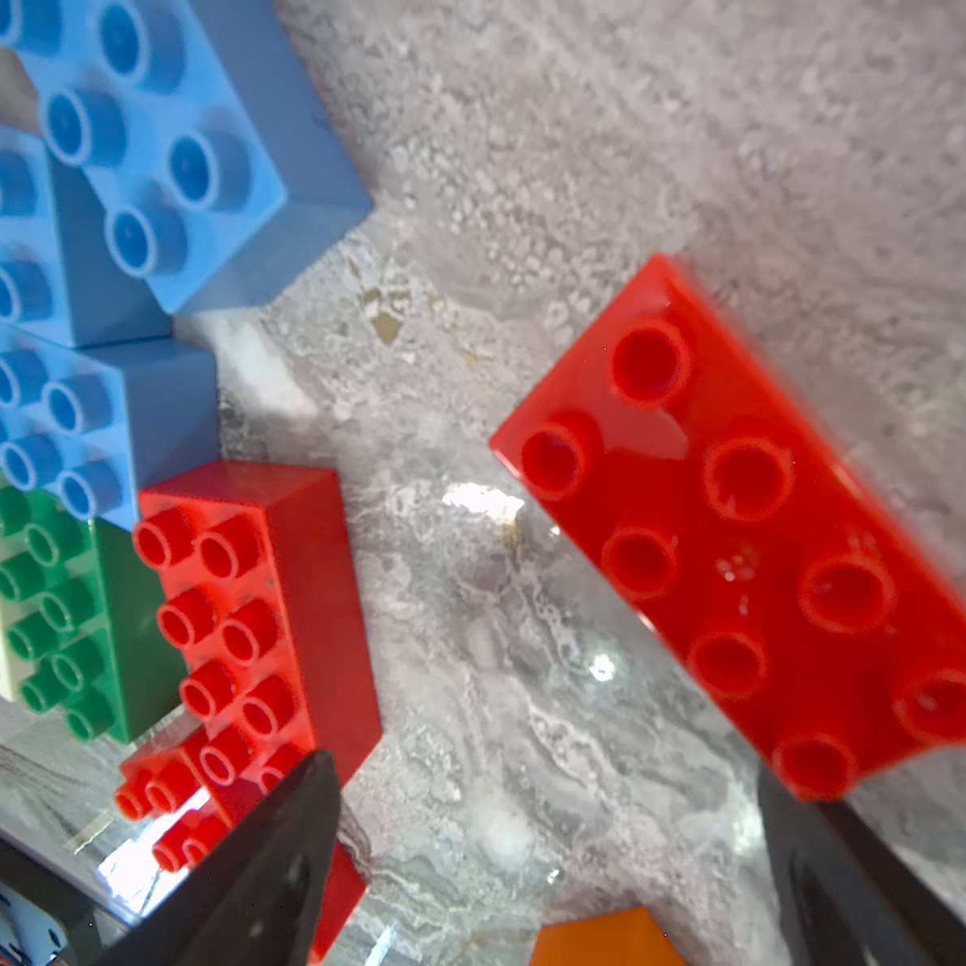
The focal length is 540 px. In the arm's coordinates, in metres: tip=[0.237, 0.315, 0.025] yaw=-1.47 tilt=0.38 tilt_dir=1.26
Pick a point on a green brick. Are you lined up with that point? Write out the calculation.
Green brick: pixel (111, 672)
Spot straight below the gripper: (573, 720)
Offset right in the image ≈ -0.107 m
Offset up in the image ≈ -0.004 m
Image right, in the arm's axes = (cos(yaw), sin(yaw)) = (cos(-1.47), sin(-1.47)) = (0.101, -0.995)
Image up, in the arm's axes = (-sin(yaw), cos(yaw)) = (0.995, 0.101)
Move = offset right × image right + offset up × image up = -0.107 × (0.101, -0.995) + (-0.004) × (0.995, 0.101) = (-0.015, 0.106) m
Goal = tip + move = (0.237, 0.315) + (-0.015, 0.106) = (0.222, 0.421) m
Distance to move = √((-0.015)² + 0.106²) = 0.107 m
Lined up (within 0.02 m)? 0.107 ≥ 0.02, so no
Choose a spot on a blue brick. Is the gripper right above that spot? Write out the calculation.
Blue brick: pixel (181, 105)
Spot straight below the gripper: (573, 720)
Offset right in the image ≈ -0.050 m
Offset up in the image ≈ 0.099 m
Image right, in the arm's axes = (cos(yaw), sin(yaw)) = (cos(-1.47), sin(-1.47)) = (0.101, -0.995)
Image up, in the arm's axes = (-sin(yaw), cos(yaw)) = (0.995, 0.101)
Move = offset right × image right + offset up × image up = -0.050 × (0.101, -0.995) + 0.099 × (0.995, 0.101) = (0.093, 0.060) m
Goal = tip + move = (0.237, 0.315) + (0.093, 0.060) = (0.330, 0.375) m
Distance to move = √(0.093² + 0.060²) = 0.111 m
Lined up (within 0.02 m)? 0.111 ≥ 0.02, so no
